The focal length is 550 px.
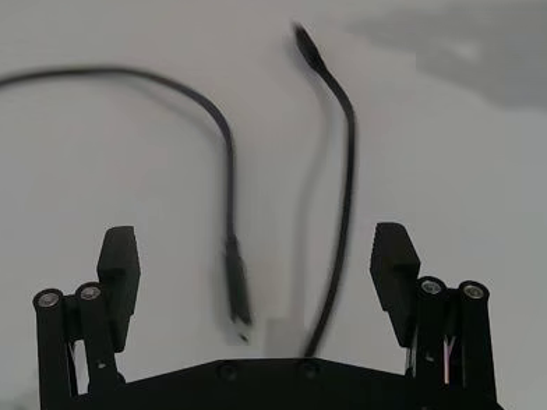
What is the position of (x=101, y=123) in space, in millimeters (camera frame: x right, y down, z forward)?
(-90, -43, 280)

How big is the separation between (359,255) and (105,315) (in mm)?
127

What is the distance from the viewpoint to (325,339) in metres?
0.210

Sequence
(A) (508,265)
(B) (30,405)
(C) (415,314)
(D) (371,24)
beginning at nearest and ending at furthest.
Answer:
(C) (415,314), (B) (30,405), (A) (508,265), (D) (371,24)

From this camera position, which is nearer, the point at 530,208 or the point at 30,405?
the point at 30,405

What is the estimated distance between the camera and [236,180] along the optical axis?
0.854 ft

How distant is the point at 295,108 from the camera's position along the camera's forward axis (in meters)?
0.299

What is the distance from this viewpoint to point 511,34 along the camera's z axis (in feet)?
1.152

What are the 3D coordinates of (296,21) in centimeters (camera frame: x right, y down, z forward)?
(1.5, -12.0, 35.8)

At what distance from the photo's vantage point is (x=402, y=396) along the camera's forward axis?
0.105 metres

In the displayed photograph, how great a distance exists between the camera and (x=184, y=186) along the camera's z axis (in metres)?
0.255

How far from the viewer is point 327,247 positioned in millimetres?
239

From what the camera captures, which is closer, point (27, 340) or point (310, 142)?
point (27, 340)

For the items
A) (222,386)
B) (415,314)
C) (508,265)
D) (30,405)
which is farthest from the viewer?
(508,265)

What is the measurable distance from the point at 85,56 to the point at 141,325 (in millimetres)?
187

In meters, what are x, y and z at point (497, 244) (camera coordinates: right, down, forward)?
(0.097, 0.017, 0.245)

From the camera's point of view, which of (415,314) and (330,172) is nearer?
(415,314)

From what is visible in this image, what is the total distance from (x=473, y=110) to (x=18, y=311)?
0.244 m

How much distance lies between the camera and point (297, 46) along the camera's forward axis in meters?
0.339

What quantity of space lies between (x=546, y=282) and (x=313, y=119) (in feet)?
0.441

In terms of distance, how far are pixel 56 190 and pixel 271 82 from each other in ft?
0.440

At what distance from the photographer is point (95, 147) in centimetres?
26.8

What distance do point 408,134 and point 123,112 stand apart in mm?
150
